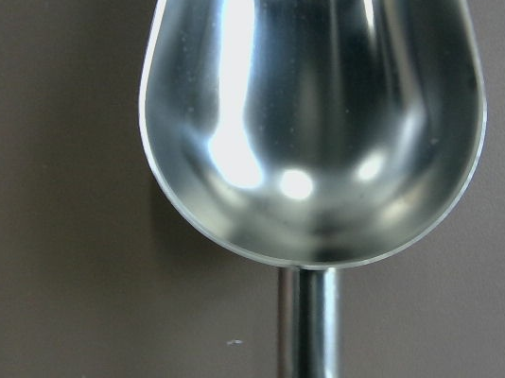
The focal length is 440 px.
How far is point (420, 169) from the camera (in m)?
0.133
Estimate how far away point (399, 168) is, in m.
0.133
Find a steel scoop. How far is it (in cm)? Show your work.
Pixel: (313, 96)
Edges: (158, 181), (468, 181)
Apparent size = 468 - 158 = 310 px
True size: about 9.2 cm
Depth = focal length * true size / apparent size = 440 * 9.2 / 310 = 13.1 cm
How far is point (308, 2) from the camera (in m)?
0.140
